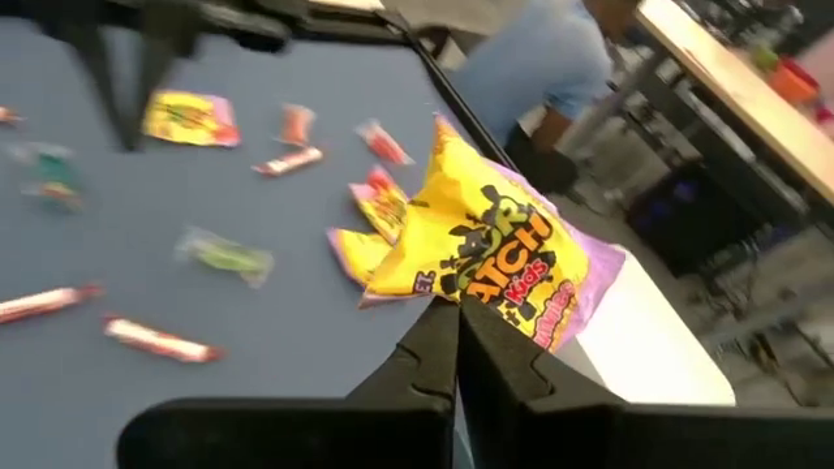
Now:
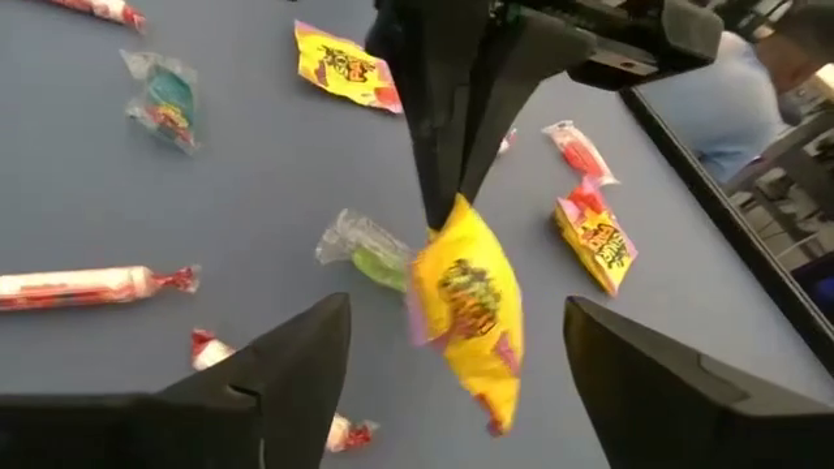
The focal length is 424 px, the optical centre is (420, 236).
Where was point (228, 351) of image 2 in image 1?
[128, 322]
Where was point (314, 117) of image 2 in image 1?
[164, 164]
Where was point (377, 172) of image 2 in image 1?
[216, 195]
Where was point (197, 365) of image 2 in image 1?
[108, 333]
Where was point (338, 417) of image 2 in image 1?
[199, 345]
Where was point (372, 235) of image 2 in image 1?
[210, 240]
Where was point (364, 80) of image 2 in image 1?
[201, 126]
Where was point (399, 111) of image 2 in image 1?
[235, 145]
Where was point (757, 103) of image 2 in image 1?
[590, 47]
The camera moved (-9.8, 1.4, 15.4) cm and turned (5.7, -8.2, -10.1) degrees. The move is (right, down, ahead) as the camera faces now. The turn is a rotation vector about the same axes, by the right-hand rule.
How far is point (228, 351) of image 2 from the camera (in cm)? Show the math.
Same point in image 1: (128, 322)
Lens distortion: small
Corrected for the turn = (128, 322) rotated by (-5.7, 8.2, 10.1) degrees = (192, 313)
Parallax in y = 313 - 351 = -38 px
Pixels from centre = 313 - 236 = 77 px
Depth = (focal length * move down - pixels from centre * move ahead) / parallax = (424 * 1.4 - 77 * 15.4) / (-38) = (593.6 - 1185.8) / (-38) = -592.2 / (-38) = 15.6 cm
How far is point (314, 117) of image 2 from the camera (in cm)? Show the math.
Same point in image 1: (164, 164)
Lens distortion: small
Corrected for the turn = (164, 164) rotated by (-5.7, 8.2, 10.1) degrees = (255, 175)
Parallax in x = 255 - 314 = -59 px
Pixels from centre = 255 - 420 = -165 px
Depth = (focal length * move right - pixels from centre * move ahead) / parallax = (424 * (-9.8) - (-165) * 15.4) / (-59) = (-4155.2 - (-2541)) / (-59) = -1614.2 / (-59) = 27.4 cm
